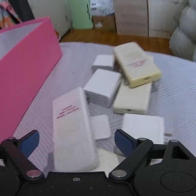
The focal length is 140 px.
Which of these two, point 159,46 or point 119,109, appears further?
point 159,46

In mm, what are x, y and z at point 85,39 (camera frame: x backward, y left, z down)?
(-1977, 167, -857)

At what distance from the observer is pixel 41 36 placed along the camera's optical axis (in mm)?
260

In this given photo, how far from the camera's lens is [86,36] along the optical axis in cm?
202.5

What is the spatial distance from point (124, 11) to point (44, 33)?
176.2cm

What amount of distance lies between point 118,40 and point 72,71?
1699mm

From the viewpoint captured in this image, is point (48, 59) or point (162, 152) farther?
point (48, 59)

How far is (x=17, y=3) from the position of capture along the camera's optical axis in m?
0.708

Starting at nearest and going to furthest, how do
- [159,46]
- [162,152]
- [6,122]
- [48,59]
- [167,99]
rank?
[162,152] < [6,122] < [167,99] < [48,59] < [159,46]

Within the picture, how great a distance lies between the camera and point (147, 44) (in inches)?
65.95

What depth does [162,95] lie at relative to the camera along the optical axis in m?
0.230

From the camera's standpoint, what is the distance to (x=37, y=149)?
0.192 m

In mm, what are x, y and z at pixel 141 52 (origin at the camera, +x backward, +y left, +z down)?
(-256, -85, -85)

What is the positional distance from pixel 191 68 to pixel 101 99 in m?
0.222

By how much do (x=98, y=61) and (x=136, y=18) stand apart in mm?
1768

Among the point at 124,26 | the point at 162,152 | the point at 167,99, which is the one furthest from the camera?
the point at 124,26

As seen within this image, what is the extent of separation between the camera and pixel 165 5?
1366 millimetres

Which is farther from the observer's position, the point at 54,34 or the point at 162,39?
the point at 162,39

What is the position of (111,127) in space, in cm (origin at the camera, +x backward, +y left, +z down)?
(-20.5, -2.1, 4.2)

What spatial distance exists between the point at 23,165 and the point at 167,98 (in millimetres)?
229

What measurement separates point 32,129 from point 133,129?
0.522 ft

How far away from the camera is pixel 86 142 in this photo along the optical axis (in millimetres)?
158

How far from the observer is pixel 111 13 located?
1.816 meters
